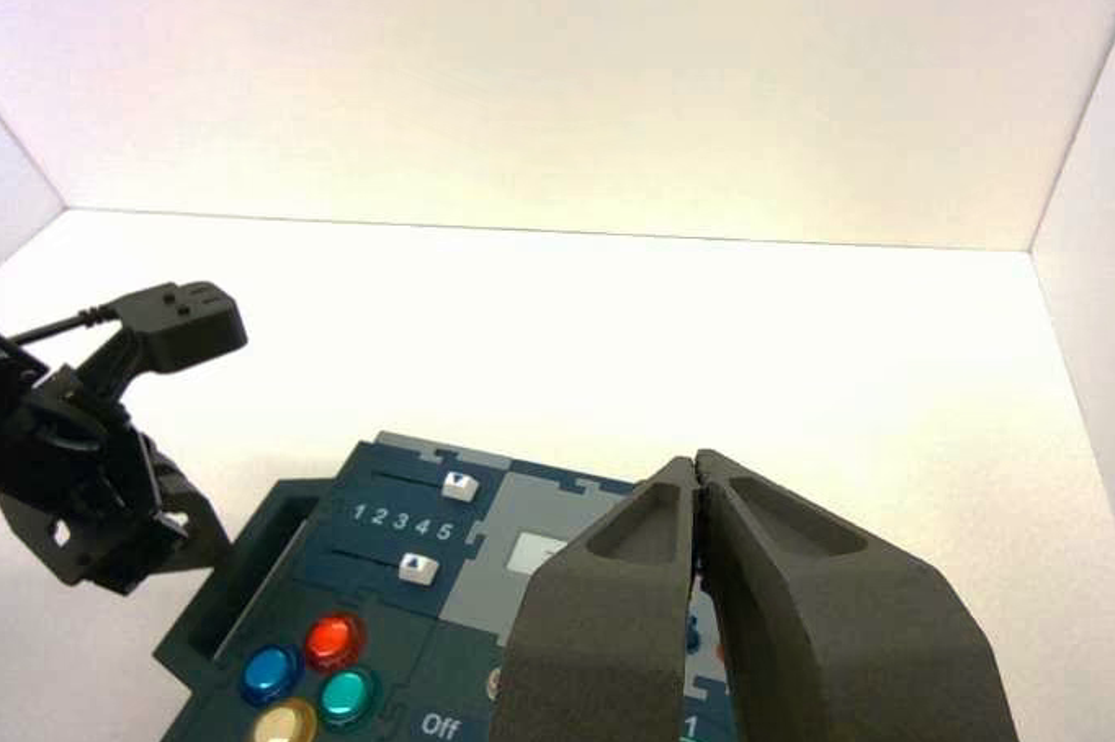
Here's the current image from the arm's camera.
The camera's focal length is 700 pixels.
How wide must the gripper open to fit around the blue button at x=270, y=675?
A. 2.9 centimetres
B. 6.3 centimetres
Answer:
A. 2.9 centimetres
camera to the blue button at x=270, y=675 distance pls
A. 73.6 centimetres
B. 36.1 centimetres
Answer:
B. 36.1 centimetres
